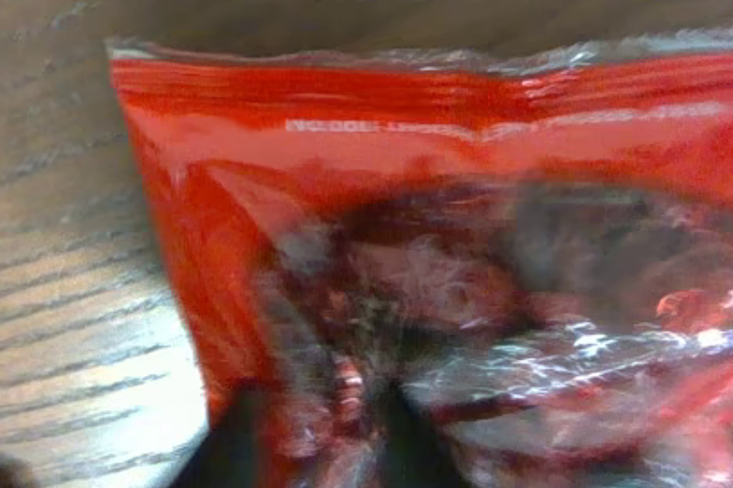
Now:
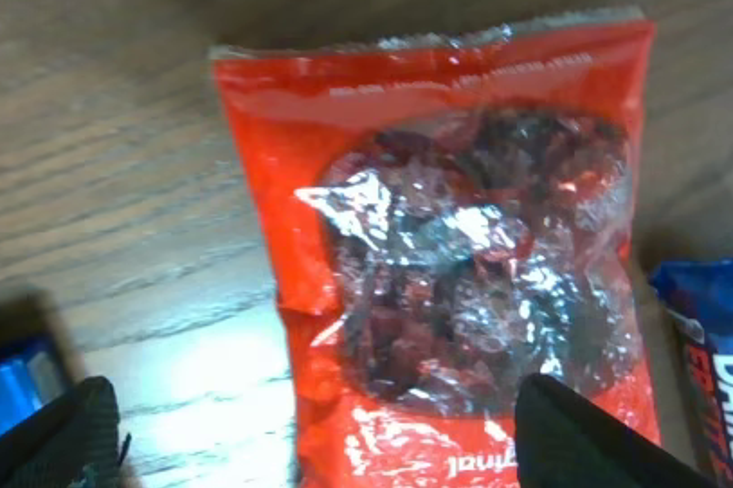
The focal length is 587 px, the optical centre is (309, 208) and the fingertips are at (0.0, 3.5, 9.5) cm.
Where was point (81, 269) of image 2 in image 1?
[72, 436]
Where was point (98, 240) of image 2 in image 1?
[95, 399]
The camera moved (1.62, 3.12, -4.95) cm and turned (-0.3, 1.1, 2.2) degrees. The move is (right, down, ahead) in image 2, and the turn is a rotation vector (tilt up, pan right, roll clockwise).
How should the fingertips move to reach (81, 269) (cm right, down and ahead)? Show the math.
Match in image 1: (72, 436)
Lens distortion: small
With the camera's turn undone = (72, 436) rotated by (0.3, -1.1, -2.2) degrees = (68, 443)
Disparity in y = 443 - 269 = 174 px
Pixels from centre = 443 - 208 = 235 px
Depth = (focal length * move down - pixels from centre * move ahead) / disparity = (587 * 3.12 - 235 * (-4.95)) / 174 = (1831.44 - (-1163.25)) / 174 = 2994.69 / 174 = 17.2 cm
Right of the camera = (x - centre x) * depth / focal length = (81 - 309) * 17.2 / 587 = -6.7 cm
Down from the camera = (y - centre y) * depth / focal length = (269 - 208) * 17.2 / 587 = 1.8 cm
From the fingertips = (right, down, depth) - fingertips = (-6.7, 1.8, 17.2) - (0.0, 3.5, 9.5) = (-6.7, -1.7, 7.7) cm
Is that point where the fingertips would close? no
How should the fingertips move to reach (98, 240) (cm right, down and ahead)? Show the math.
Match in image 1: (95, 399)
Lens distortion: small
With the camera's turn undone = (95, 399) rotated by (0.3, -1.1, -2.2) degrees = (90, 405)
Disparity in y = 405 - 240 = 165 px
Pixels from centre = 405 - 208 = 197 px
Depth = (focal length * move down - pixels from centre * move ahead) / disparity = (587 * 3.12 - 197 * (-4.95)) / 165 = (1831.44 - (-975.15)) / 165 = 2806.59 / 165 = 17.0 cm
Right of the camera = (x - centre x) * depth / focal length = (98 - 309) * 17.0 / 587 = -6.1 cm
Down from the camera = (y - centre y) * depth / focal length = (240 - 208) * 17.0 / 587 = 0.9 cm
From the fingertips = (right, down, depth) - fingertips = (-6.1, 0.9, 17.0) - (0.0, 3.5, 9.5) = (-6.1, -2.6, 7.5) cm
Is that point where the fingertips would close? no
